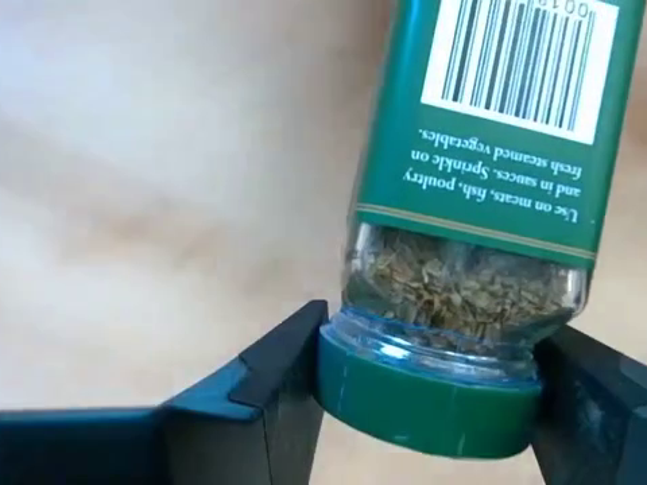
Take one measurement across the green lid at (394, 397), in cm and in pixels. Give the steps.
Physical size ≈ 3.8 cm
Edge pixels: (318, 379), (532, 430)
Size in the image = √((532 − 318)² + (430 − 379)²) = 220 px
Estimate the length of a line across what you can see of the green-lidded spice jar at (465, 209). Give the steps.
Physical size ≈ 4.2 cm
Edge pixels: (357, 184), (597, 241)
Size in the image = √((597 − 357)² + (241 − 184)²) = 247 px
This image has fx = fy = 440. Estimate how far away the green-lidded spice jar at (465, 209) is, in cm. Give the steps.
Depth = focal length × physical size ÷ size in the image = 440 × 4.2 ÷ 247 = 7.5 cm
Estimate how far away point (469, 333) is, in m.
0.073
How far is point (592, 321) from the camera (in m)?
0.166
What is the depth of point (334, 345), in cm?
7.5
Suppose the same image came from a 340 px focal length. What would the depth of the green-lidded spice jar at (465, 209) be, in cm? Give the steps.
Depth = focal length × physical size ÷ size in the image = 340 × 4.2 ÷ 247 = 5.8 cm
